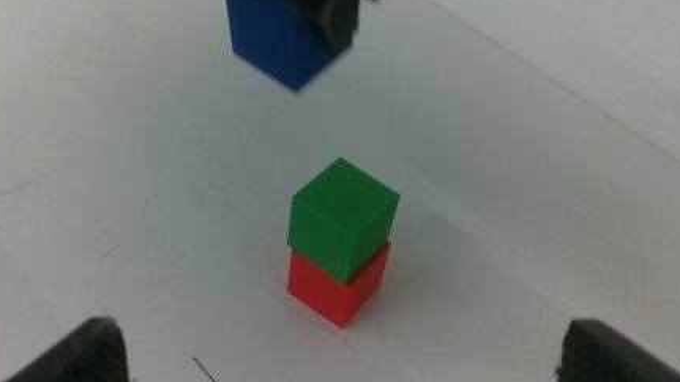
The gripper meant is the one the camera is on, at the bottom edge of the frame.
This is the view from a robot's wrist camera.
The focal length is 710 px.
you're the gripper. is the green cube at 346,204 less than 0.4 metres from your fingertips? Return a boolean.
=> true
